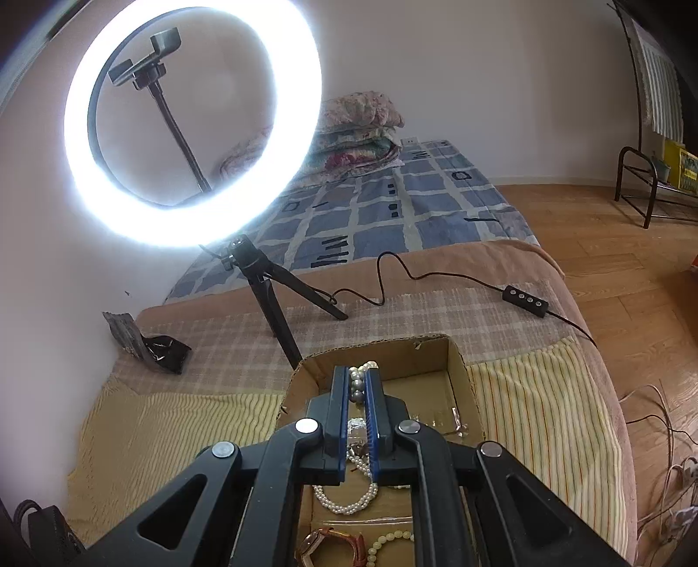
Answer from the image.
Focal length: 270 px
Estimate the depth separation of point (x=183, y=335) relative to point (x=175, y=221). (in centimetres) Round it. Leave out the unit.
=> 28
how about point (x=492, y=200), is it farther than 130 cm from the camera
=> no
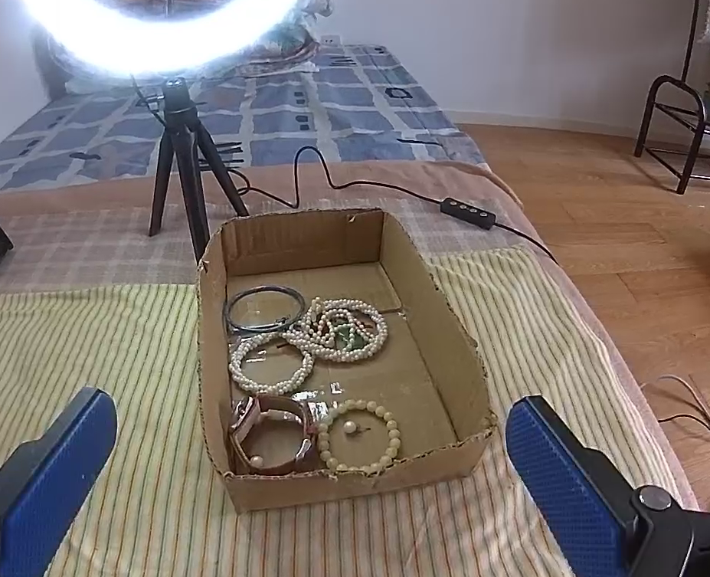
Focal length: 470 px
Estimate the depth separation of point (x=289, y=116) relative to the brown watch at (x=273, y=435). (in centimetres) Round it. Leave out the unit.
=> 57
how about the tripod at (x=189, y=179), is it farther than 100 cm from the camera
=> no
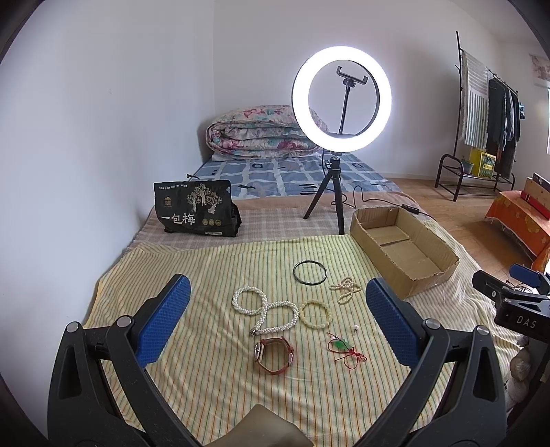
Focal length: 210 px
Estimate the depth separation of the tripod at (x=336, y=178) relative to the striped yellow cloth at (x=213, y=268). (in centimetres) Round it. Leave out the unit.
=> 9
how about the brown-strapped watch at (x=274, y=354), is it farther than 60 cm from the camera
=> no
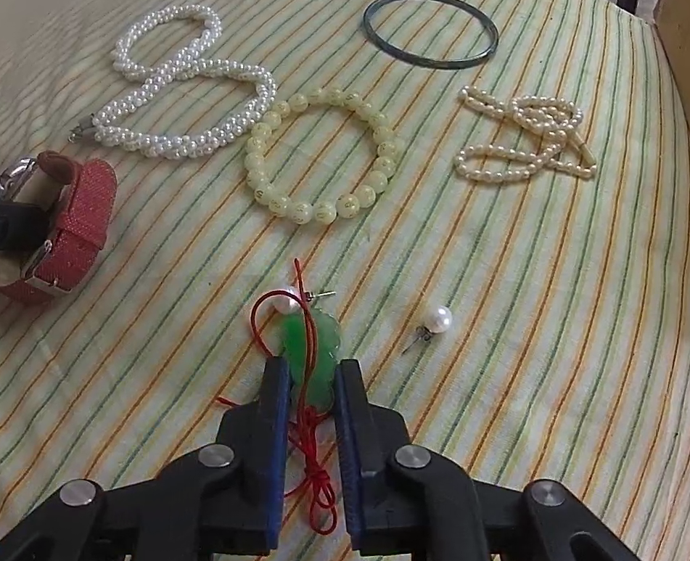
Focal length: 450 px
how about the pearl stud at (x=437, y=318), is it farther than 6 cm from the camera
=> yes
